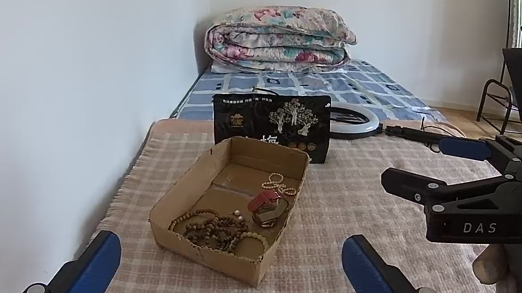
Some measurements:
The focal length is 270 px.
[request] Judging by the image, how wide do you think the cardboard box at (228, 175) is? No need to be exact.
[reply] About 0.19 m.
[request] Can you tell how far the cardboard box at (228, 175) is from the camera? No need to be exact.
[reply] About 0.52 m.
